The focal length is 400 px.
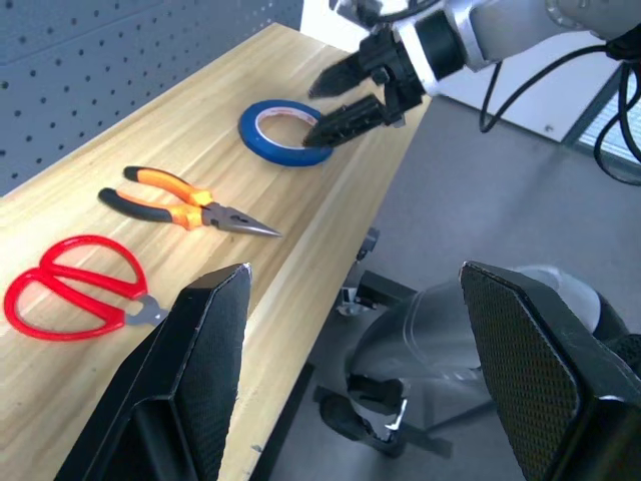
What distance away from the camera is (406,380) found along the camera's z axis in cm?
58.7

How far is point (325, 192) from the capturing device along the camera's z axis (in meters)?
0.416

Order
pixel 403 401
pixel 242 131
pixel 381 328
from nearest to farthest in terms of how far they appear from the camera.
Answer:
1. pixel 242 131
2. pixel 381 328
3. pixel 403 401

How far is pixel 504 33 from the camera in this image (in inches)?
11.21

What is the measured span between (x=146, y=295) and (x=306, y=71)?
41.3 cm

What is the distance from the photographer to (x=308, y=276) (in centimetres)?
35.0

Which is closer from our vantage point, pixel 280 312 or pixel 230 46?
pixel 280 312

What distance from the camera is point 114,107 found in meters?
0.402

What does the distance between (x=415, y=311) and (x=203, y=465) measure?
1.394ft

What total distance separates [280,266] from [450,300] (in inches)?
7.96

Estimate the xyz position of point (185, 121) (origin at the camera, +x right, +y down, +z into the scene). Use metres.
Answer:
(-0.153, -0.136, 0.441)

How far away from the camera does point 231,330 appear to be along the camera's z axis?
0.090 meters

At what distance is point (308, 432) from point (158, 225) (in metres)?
0.722

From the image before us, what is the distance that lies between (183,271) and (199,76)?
0.298m

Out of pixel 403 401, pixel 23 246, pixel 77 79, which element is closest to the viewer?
pixel 23 246

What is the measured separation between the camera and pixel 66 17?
0.312 m

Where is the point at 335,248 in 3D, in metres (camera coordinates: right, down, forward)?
(0.013, 0.005, 0.373)

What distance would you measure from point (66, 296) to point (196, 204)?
4.91 inches

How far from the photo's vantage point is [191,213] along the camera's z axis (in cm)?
34.3

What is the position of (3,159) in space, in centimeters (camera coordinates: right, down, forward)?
(-26.2, -6.9, 32.1)

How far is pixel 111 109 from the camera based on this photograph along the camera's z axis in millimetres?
399

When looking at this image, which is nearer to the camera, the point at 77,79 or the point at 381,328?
the point at 77,79
